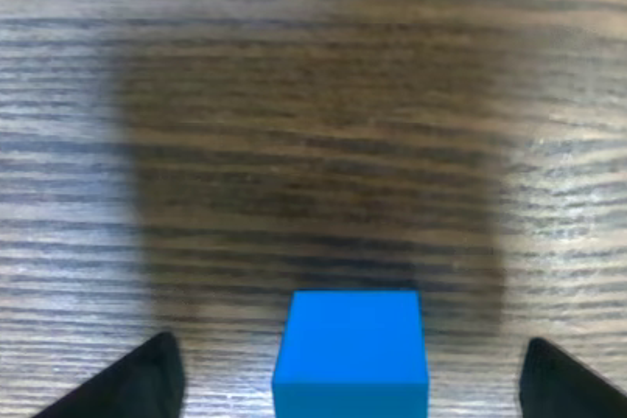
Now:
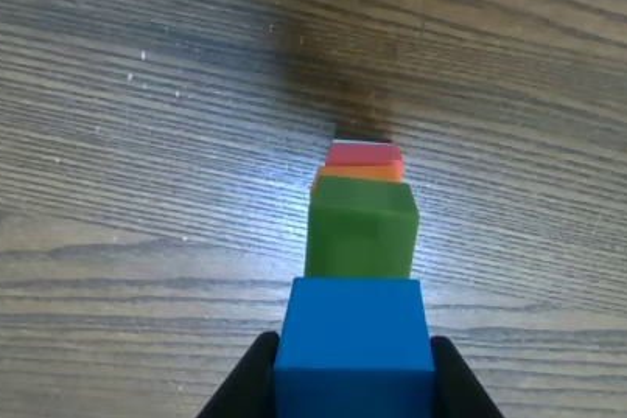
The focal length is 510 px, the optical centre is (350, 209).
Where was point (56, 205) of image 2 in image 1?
out of view
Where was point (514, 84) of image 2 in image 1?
out of view
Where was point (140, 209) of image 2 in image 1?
out of view
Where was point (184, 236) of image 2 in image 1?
out of view
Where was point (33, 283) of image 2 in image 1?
out of view
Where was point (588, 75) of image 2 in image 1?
[143, 68]
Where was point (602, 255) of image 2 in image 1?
hidden
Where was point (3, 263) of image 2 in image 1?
out of view
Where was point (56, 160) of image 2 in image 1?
out of view
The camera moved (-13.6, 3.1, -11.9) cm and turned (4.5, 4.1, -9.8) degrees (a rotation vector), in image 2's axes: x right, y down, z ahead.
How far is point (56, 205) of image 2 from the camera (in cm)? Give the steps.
Same point in image 1: out of view, so can't triangulate
Estimated depth: about 23.2 cm
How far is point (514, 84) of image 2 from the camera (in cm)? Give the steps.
Same point in image 1: out of view, so can't triangulate
Estimated depth: about 20.9 cm
